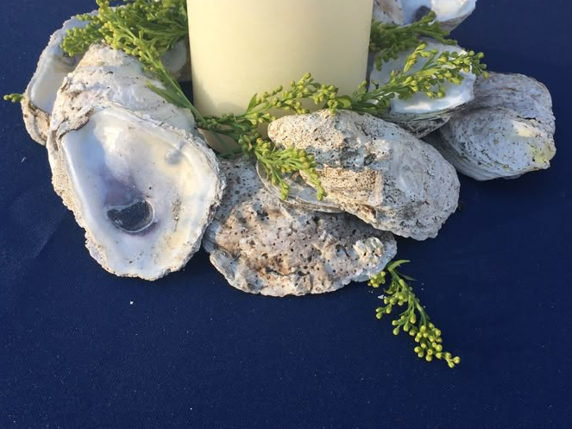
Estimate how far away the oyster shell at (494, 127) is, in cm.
32.4
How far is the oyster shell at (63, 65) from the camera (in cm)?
33.8
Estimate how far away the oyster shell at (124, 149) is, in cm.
28.8
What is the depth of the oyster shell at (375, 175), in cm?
27.9
